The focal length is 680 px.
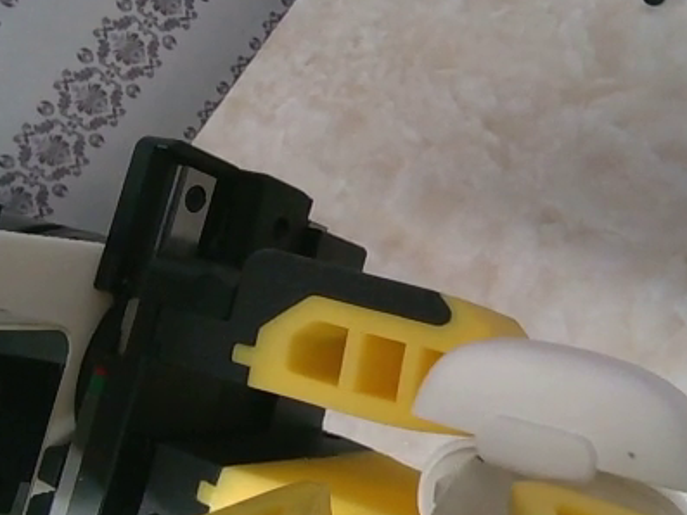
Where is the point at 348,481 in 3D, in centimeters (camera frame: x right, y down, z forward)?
(0.1, 4.2, 12.9)

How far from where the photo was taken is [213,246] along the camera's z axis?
0.159 meters

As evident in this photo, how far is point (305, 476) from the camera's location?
12.7 centimetres

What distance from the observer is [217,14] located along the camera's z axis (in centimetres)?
71.2

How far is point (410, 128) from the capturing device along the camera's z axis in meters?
0.533

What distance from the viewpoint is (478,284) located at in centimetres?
44.8

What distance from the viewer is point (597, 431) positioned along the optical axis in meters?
0.088

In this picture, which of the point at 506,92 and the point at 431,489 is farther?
the point at 506,92

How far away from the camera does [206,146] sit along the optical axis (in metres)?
0.663

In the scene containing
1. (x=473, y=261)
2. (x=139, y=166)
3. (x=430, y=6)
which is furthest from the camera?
(x=430, y=6)

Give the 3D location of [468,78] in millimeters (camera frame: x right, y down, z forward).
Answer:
(97, -139, 521)

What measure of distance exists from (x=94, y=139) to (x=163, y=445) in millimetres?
613

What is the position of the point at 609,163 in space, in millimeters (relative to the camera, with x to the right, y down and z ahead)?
(174, -62, 429)

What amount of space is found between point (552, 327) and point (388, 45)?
0.299 meters

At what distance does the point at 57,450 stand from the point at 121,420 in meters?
0.018

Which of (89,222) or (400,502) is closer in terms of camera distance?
(400,502)

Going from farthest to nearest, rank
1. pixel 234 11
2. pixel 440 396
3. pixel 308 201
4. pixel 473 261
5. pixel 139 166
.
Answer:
pixel 234 11 → pixel 473 261 → pixel 308 201 → pixel 139 166 → pixel 440 396

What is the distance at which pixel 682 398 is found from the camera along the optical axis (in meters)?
0.090

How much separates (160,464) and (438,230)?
369 mm

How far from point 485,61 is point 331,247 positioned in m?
0.390

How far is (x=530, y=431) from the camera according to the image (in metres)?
0.091

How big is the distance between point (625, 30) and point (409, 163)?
0.599ft

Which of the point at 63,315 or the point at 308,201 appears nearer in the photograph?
the point at 63,315
